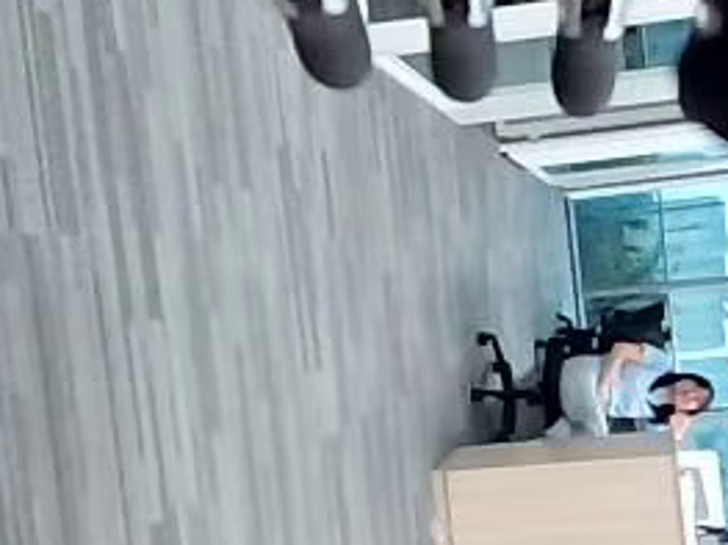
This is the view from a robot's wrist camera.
The actual distance between the point at x=225, y=363 and the point at x=150, y=466 is close to 29cm.
The actual distance between the point at x=134, y=474 and the point at x=253, y=485 is close to 36cm.
The actual distance between the point at x=206, y=261 and the point at x=596, y=51 is close to 154cm.
Of the point at x=225, y=363 and the point at x=117, y=183, the one in front from the camera's view is the point at x=117, y=183.
The point at x=134, y=474 lies at roughly 140cm from the camera.
